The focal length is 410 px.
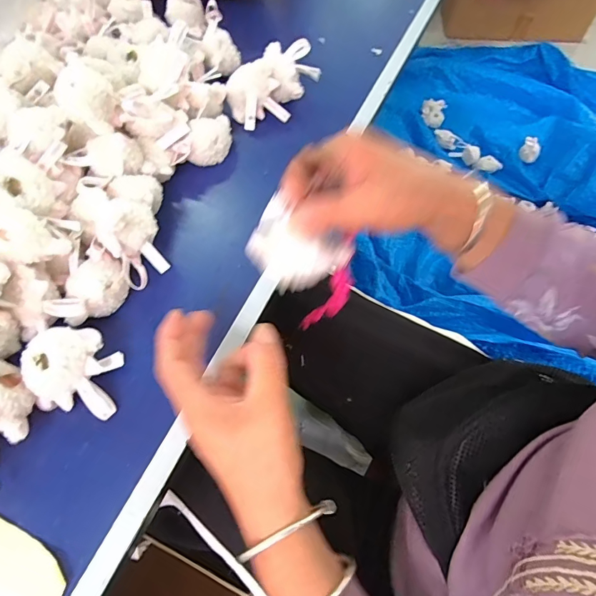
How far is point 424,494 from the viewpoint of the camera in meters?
0.340

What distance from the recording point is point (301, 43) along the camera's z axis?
473mm

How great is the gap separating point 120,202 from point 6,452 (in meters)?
0.227

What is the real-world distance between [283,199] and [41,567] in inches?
12.28

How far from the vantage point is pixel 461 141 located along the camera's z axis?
3.793 feet

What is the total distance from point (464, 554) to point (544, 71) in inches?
57.89

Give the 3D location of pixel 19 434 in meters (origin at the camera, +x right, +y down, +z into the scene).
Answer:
(-0.216, 0.106, 0.315)

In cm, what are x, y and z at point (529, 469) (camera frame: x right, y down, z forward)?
(17.4, 12.9, 30.6)

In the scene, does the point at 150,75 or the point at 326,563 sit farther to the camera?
the point at 150,75

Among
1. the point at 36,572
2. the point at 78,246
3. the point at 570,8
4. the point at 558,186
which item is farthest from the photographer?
the point at 570,8

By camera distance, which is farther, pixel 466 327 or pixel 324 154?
pixel 466 327

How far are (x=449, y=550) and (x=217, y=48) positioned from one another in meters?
0.593

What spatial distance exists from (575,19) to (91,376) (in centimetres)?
173.7

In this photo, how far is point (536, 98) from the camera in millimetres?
1199

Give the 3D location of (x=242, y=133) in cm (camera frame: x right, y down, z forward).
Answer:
(-6.7, -19.9, 49.1)

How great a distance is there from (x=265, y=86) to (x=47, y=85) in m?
0.239

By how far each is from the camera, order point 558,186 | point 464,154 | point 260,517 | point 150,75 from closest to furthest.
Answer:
point 260,517 → point 150,75 → point 558,186 → point 464,154

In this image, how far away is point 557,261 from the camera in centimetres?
32.1

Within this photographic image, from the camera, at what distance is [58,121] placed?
399mm

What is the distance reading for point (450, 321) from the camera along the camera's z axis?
809mm

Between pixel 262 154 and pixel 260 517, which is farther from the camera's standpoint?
pixel 262 154

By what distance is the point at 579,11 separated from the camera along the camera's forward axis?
1283 millimetres

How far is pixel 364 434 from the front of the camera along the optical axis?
531 mm
